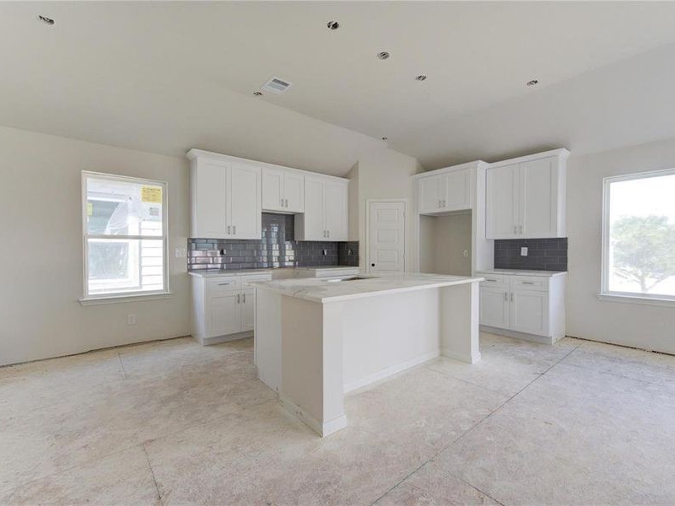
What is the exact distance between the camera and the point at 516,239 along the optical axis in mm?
4674

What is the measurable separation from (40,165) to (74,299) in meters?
1.51

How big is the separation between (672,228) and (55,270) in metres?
7.02

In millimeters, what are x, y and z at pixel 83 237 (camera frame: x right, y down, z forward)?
(-2947, -184, 3565)

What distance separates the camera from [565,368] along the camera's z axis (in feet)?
10.6

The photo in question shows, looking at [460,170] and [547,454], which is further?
[460,170]

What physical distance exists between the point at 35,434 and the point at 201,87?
128 inches

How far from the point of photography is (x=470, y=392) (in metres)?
2.68

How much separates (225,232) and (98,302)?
168 cm

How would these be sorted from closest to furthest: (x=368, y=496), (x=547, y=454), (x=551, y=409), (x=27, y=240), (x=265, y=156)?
(x=368, y=496), (x=547, y=454), (x=551, y=409), (x=27, y=240), (x=265, y=156)

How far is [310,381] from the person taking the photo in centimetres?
213

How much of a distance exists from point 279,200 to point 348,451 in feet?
12.1

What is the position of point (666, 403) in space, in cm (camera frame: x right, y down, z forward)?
(255, 117, 252)

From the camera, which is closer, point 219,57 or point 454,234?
point 219,57

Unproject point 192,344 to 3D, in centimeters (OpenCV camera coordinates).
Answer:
(-185, 116, 395)

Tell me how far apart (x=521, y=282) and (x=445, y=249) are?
1.56 m

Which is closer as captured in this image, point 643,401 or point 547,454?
point 547,454

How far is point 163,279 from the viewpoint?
414 cm

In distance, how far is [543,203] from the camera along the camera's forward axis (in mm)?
4287

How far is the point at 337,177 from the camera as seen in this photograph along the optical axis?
5524 mm

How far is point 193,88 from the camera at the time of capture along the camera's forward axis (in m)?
3.27

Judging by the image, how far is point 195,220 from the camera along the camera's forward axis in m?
4.08

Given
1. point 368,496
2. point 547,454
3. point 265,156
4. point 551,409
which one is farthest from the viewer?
point 265,156
